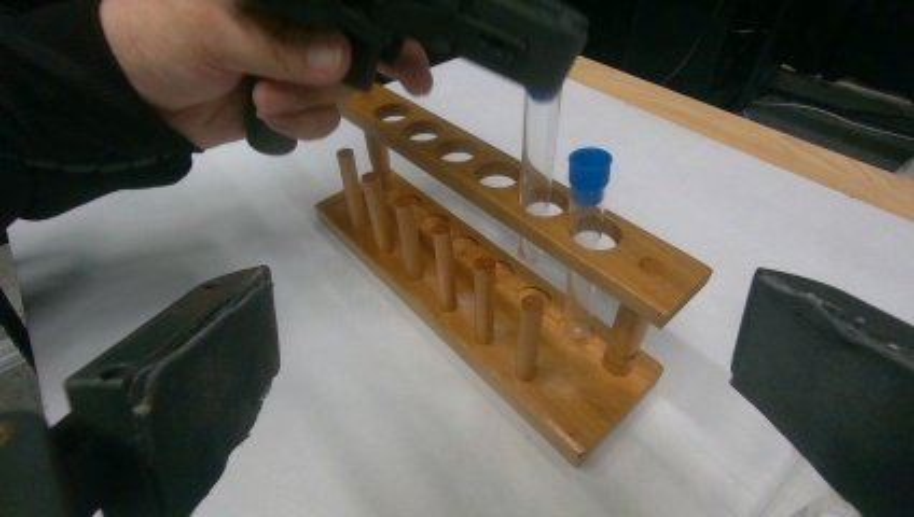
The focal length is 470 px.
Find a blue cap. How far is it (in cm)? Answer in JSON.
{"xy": [589, 160], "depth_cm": 18.0}
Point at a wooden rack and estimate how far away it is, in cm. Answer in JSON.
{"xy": [572, 384], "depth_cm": 22.9}
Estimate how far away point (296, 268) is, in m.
0.31
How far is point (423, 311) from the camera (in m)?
0.27
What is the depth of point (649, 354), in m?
0.26
